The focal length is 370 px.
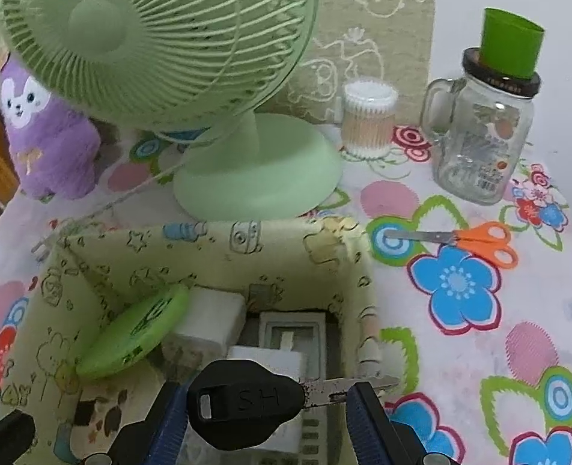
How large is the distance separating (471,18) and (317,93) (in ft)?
0.673

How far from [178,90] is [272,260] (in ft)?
0.372

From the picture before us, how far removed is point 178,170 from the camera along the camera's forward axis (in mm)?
384

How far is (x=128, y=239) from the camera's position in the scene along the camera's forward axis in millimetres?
205

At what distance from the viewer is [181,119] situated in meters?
0.237

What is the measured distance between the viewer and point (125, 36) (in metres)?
0.161

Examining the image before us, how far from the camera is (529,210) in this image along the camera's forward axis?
0.329 metres

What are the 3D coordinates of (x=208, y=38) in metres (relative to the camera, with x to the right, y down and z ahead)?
(-0.037, -0.100, 0.166)

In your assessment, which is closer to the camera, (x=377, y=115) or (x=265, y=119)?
(x=377, y=115)

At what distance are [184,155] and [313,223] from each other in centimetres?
25.1

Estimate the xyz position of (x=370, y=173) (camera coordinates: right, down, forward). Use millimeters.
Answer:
(86, -62, 369)

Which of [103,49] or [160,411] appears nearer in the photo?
[160,411]

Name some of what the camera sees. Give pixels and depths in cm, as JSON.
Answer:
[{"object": "large green fan", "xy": [155, 8], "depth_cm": 14.8}, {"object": "key", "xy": [246, 404], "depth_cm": 10.7}, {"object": "white block", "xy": [209, 315], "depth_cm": 20.6}]

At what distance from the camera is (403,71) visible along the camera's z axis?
0.384 m

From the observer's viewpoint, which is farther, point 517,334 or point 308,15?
point 517,334

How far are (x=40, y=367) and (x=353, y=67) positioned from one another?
15.99 inches

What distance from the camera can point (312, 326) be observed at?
0.232m

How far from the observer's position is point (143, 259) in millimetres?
211
